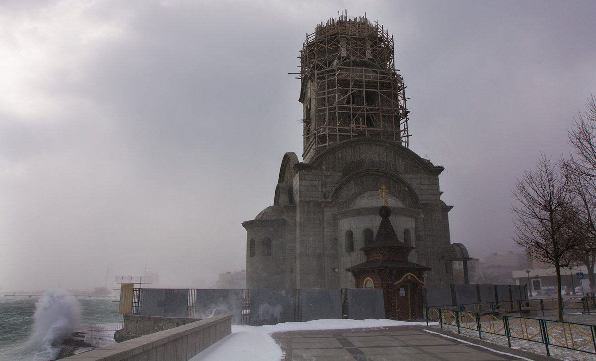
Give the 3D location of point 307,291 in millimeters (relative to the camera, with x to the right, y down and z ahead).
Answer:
(443, 5345, 19969)

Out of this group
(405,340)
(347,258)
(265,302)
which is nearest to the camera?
(405,340)

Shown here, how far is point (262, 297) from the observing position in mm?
19594

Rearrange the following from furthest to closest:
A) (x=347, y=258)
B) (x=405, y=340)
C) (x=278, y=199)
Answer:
(x=278, y=199), (x=347, y=258), (x=405, y=340)

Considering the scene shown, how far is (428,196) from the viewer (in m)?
30.8

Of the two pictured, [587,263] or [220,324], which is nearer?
[220,324]

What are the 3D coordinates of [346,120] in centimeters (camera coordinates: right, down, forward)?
(428, -526, 3622)

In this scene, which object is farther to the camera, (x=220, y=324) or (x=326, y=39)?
(x=326, y=39)

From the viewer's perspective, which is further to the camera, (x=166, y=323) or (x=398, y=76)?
(x=398, y=76)

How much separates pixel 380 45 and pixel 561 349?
1379 inches

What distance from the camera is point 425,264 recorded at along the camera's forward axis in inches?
1134

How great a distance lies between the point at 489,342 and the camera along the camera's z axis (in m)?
11.9

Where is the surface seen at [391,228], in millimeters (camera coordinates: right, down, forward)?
(5123, 2636, 22641)

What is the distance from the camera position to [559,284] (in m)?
18.6

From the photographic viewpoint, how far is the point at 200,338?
10547 mm

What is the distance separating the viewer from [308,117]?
40281 millimetres

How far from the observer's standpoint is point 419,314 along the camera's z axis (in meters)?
20.4

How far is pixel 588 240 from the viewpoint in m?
18.2

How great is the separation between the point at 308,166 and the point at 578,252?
20.4 meters

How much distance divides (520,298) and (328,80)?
22785mm

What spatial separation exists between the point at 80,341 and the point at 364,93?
100 ft

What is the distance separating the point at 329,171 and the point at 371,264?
414 inches

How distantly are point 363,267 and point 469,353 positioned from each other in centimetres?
1060
